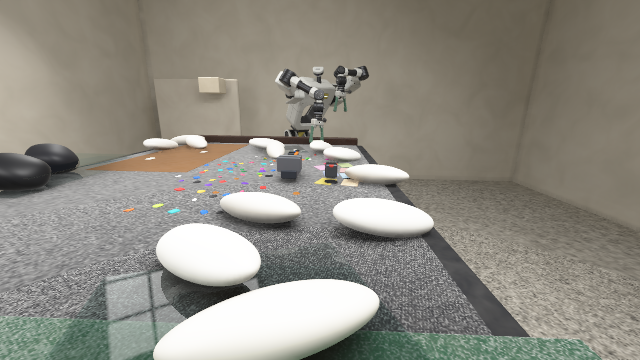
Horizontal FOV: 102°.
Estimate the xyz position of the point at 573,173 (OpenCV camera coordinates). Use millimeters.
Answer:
(2990, -77, 3099)

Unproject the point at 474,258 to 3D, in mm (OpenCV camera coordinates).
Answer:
(1144, 581, 1947)

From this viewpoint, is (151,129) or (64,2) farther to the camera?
(151,129)

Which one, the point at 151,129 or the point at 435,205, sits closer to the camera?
the point at 435,205

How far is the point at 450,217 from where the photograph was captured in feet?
8.822

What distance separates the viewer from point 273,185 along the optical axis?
1020mm

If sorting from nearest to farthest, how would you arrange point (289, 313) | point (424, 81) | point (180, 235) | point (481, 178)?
point (289, 313) → point (180, 235) → point (424, 81) → point (481, 178)

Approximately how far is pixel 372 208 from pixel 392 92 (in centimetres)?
364.4

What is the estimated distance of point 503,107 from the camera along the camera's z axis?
12.631ft

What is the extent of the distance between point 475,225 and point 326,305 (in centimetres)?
268.6

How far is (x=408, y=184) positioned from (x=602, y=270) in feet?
7.268

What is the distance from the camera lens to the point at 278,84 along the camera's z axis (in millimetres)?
2089

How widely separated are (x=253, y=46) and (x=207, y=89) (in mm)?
1083

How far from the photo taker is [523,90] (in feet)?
12.402

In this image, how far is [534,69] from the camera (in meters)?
3.704

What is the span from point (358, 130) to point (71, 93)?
3.434 m

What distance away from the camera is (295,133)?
278.3cm

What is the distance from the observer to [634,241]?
2.244 m

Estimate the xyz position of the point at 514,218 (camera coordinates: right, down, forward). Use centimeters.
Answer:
(199.0, 39.4, 268.9)

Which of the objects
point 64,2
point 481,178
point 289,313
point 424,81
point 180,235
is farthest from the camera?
point 481,178

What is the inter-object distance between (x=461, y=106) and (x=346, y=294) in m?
4.286

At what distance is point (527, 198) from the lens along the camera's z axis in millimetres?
3318

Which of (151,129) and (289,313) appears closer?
(289,313)
